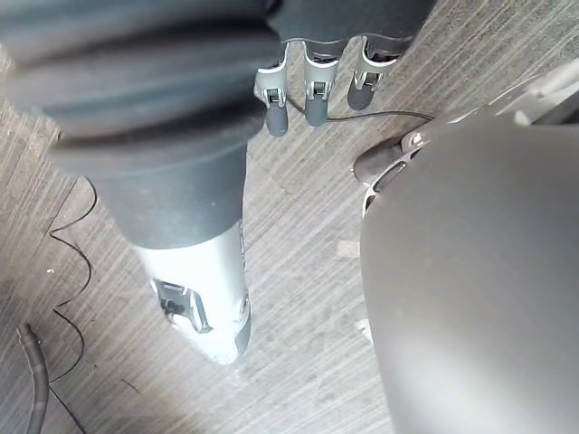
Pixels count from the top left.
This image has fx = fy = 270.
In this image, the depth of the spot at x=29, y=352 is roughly 40.0 in.
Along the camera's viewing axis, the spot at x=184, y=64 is 1.6 in out.
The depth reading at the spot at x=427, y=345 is 4.6 in.
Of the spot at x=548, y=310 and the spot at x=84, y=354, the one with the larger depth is the spot at x=84, y=354.
